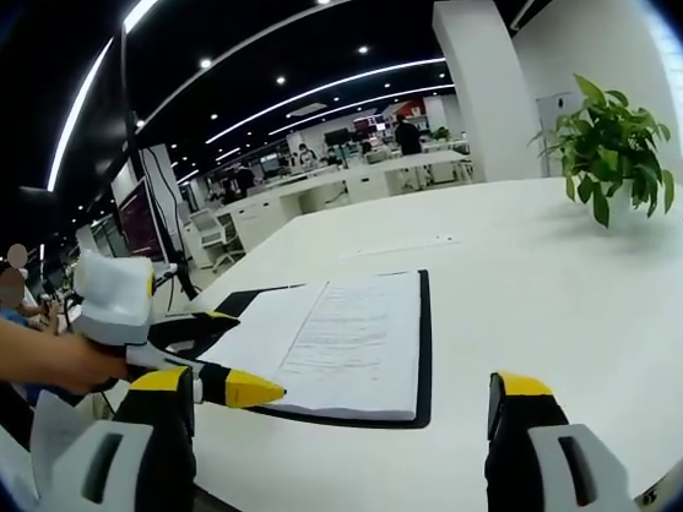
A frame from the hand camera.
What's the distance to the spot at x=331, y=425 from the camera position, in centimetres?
Approximately 23.4 centimetres.
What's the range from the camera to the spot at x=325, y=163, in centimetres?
Approximately 583.3 centimetres.
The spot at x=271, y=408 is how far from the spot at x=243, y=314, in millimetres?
Approximately 280 millimetres.
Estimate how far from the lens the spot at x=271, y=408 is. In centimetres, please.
Approximately 27.1 centimetres.
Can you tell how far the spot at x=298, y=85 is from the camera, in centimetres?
Approximately 432.3 centimetres.
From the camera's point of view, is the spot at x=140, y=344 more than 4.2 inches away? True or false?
True.
